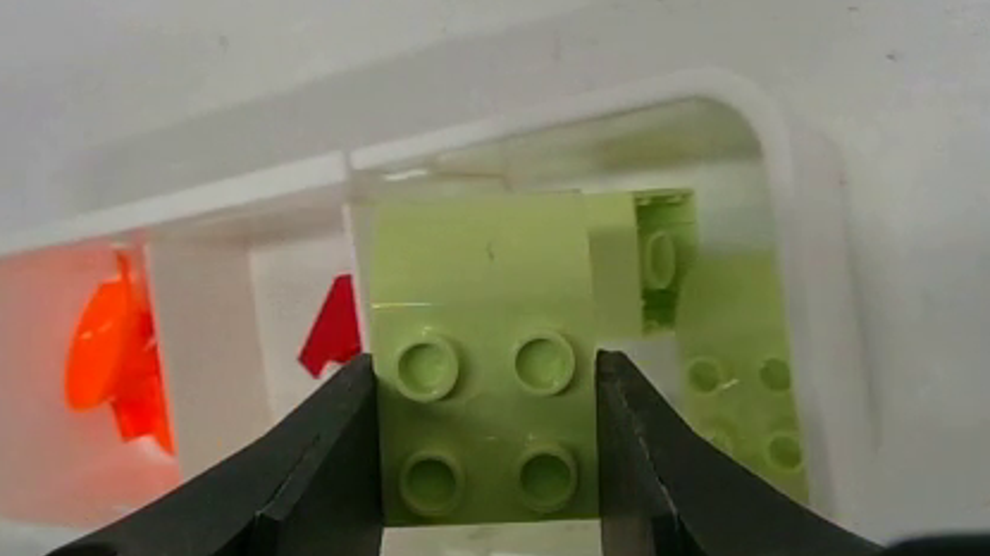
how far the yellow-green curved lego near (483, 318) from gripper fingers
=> The yellow-green curved lego near (483, 318) is 0.6in away.
